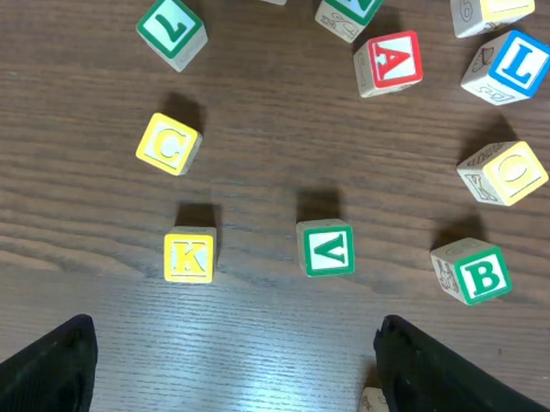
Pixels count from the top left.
**Question:** Panning a tight window horizontally from the yellow cube seen at [169, 145] toward the block seen at [513, 61]: is that a pan to the left or right?
**Answer:** Right.

**Question:** Suppose a robot labels objects in order along a horizontal pass, and the block seen at [513, 61] gets a later label than the yellow cube seen at [169, 145]. Did it start at the left or right?
**Answer:** Left.

